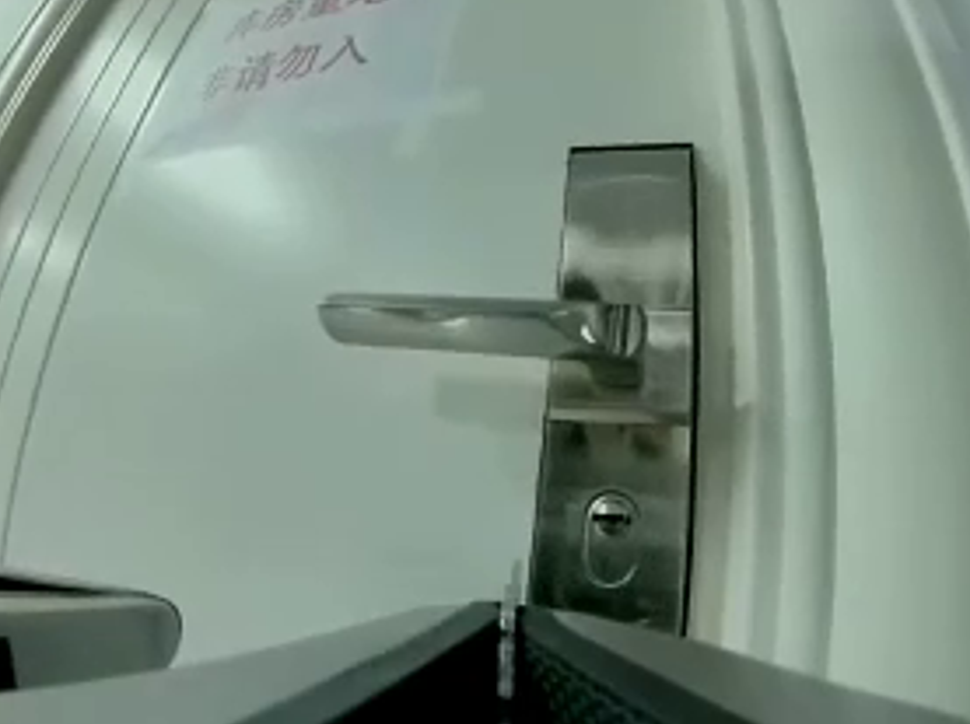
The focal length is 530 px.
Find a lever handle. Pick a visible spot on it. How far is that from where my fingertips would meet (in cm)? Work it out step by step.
Where the fingertips would meet: pixel (499, 600), depth: about 10.7 cm
Lever handle: pixel (442, 327), depth: about 19.7 cm
Ahead = object depth - fingertip depth = 19.7 - 10.7 = 9.0 cm
Right of the fingertips: about -2.6 cm
Down from the fingertips: about -6.2 cm
Straight-line distance = sqrt(ahead^2 + right^2 + down^2) = sqrt(9.0^2 + (-2.6)^2 + (-6.2)^2) = 11.2 cm
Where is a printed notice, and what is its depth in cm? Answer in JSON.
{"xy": [323, 47], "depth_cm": 38.0}
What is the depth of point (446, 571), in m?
0.23
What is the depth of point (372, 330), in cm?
20.8
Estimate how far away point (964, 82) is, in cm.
18.5
